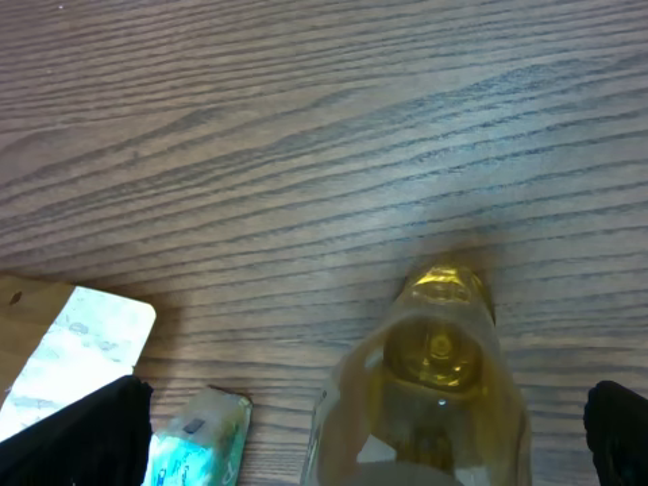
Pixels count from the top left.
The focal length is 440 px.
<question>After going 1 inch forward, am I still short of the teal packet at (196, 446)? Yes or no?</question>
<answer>yes</answer>
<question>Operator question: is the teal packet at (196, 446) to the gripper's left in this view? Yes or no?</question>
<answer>yes</answer>
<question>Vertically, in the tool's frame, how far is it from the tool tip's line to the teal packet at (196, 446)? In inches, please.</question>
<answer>In the end effector frame, the vertical misalignment between the approach axis and the teal packet at (196, 446) is 3.0 inches down.</answer>
